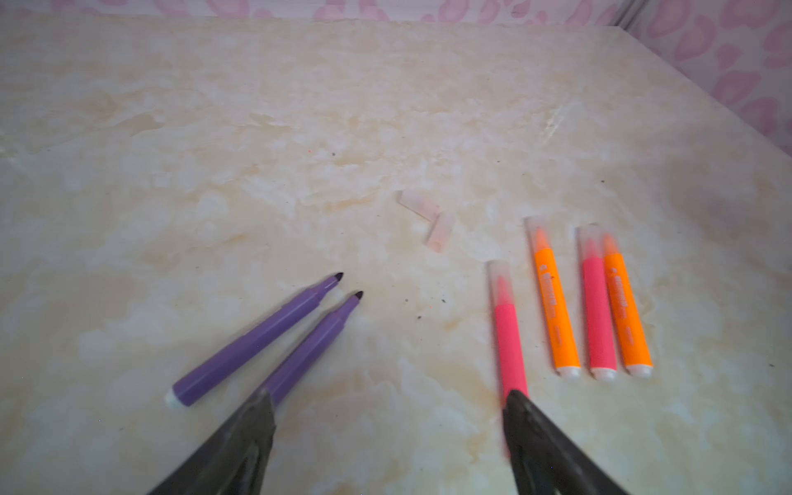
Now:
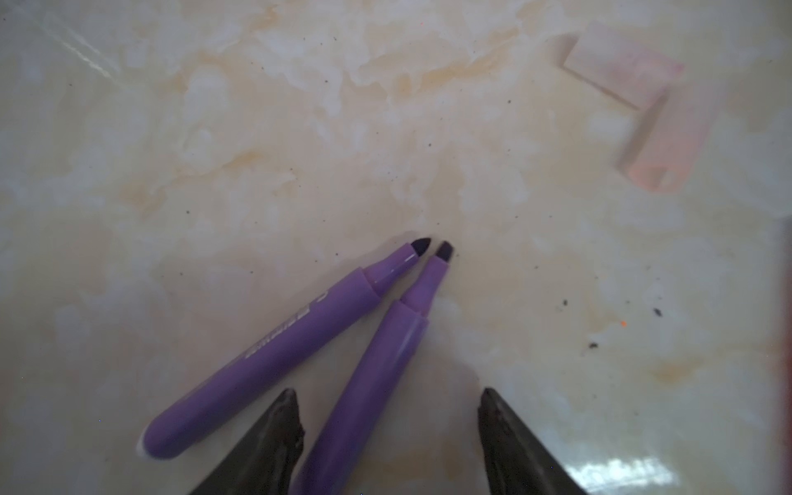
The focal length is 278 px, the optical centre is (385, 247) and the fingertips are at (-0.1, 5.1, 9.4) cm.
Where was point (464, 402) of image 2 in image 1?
[362, 352]
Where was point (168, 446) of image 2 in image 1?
[186, 396]
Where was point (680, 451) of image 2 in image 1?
[455, 358]
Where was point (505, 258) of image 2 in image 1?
[379, 282]
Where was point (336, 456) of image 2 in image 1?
[281, 385]
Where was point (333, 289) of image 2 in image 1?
[294, 298]
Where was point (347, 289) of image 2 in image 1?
[302, 299]
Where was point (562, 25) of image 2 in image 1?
[398, 186]
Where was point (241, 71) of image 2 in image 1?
[235, 194]
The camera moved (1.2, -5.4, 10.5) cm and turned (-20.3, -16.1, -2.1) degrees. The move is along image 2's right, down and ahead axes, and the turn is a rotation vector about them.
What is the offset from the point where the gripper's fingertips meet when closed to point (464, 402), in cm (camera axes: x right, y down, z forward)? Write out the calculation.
Match in image 1: (362, 352)
Lens distortion: small
With the camera's turn undone = (362, 352) rotated by (20.3, 16.1, 2.1) degrees = (439, 250)
Disparity in y = 250 - 402 = -152 px
Pixels from centre = 250 - 247 = 3 px
Depth = (focal length * move down - pixels from centre * move ahead) / disparity = (278 * (-5.4) - 3 * 10.5) / (-152) = (-1501.2 - 31.5) / (-152) = -1532.7 / (-152) = 10.1 cm
Right of the camera ~ 2.9 cm
Down from the camera ~ 5.3 cm
Offset = (right, down, depth) - fingertips = (2.9, 5.3, 10.1) - (-0.1, 5.1, 9.4) = (3.0, 0.2, 0.7) cm
Is that point where the fingertips would close? maybe
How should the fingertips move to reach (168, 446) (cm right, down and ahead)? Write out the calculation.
Match in image 1: (186, 396)
Lens distortion: small
With the camera's turn undone = (186, 396) rotated by (20.3, 16.1, 2.1) degrees = (297, 270)
Disparity in y = 270 - 446 = -176 px
Pixels from centre = 270 - 247 = 23 px
Depth = (focal length * move down - pixels from centre * move ahead) / disparity = (278 * (-5.4) - 23 * 10.5) / (-176) = (-1501.2 - 241.5) / (-176) = -1742.7 / (-176) = 9.9 cm
Right of the camera ~ -7.8 cm
Down from the camera ~ 6.7 cm
Offset = (right, down, depth) - fingertips = (-7.8, 6.7, 9.9) - (-0.1, 5.1, 9.4) = (-7.7, 1.6, 0.5) cm
Is that point where the fingertips would close? no
